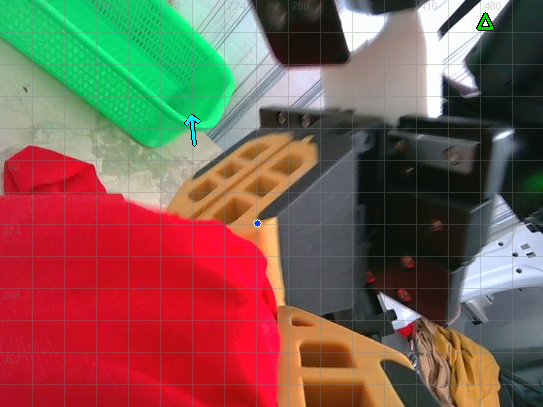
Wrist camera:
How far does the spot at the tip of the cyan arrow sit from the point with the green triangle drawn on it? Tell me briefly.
48 cm

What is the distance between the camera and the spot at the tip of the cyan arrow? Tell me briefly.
Estimated at 53 cm.

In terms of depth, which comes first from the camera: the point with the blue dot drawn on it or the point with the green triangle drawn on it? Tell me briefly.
The point with the blue dot drawn on it is nearer the lens.

